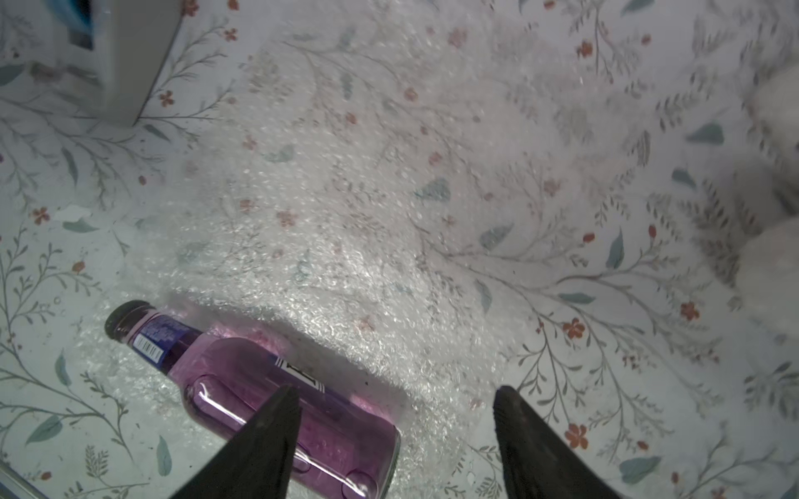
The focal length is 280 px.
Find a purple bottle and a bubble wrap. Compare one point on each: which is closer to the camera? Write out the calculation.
Purple bottle: at (226, 373), depth ≈ 18.0 cm
Bubble wrap: at (295, 221), depth ≈ 23.1 cm
Depths: 18.0 < 23.1
Closer: purple bottle
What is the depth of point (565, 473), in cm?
6.1
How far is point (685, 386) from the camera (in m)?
0.217
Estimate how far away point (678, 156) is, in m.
0.229
